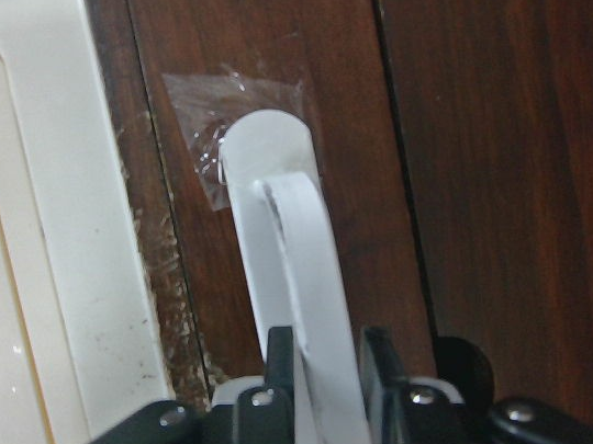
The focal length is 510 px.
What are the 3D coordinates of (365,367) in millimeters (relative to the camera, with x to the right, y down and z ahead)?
(18, 39, 139)

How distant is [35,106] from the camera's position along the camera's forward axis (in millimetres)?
161

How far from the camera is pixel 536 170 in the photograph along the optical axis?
7.48 inches

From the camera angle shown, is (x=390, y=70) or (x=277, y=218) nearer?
(x=277, y=218)

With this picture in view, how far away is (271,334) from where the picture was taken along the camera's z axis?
0.14 meters

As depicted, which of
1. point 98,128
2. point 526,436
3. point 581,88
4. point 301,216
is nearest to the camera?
point 526,436

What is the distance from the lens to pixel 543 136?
7.48 inches

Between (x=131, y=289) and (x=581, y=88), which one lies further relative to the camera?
(x=581, y=88)

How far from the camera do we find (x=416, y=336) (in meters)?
0.18

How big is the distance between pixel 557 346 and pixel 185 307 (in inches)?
5.45

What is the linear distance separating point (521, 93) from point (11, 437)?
21.0cm

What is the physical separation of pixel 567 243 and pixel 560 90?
5.7 centimetres

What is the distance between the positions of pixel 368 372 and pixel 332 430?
0.02m

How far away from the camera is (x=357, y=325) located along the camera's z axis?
179mm

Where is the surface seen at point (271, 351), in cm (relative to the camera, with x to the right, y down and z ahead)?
(-0.6, 3.4, 13.4)

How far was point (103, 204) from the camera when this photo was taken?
0.541 ft

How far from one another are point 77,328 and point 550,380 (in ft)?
0.56

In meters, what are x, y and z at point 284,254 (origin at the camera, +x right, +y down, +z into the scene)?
(-0.003, 0.009, 0.144)

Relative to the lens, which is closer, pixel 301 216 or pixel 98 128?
pixel 301 216

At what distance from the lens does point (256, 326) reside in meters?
0.17

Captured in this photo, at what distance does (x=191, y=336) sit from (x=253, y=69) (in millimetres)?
89

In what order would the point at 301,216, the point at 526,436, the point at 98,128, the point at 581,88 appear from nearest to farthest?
1. the point at 526,436
2. the point at 301,216
3. the point at 98,128
4. the point at 581,88

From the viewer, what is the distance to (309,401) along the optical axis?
0.471 feet
